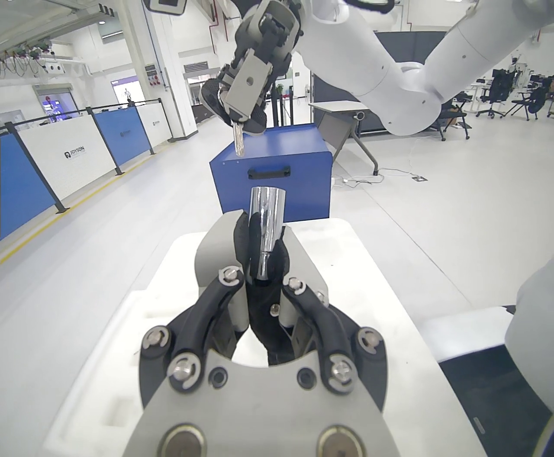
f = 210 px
Is the point at (471, 162) nearer to the camera than the white barrier panel at (73, 152), or the other way round? -> point at (471, 162)
What is the Euclidean distance between the point at (323, 99) and the point at (183, 44) (m)? -> 4.7
the camera and the point at (323, 99) less than 5m apart? -> Yes.
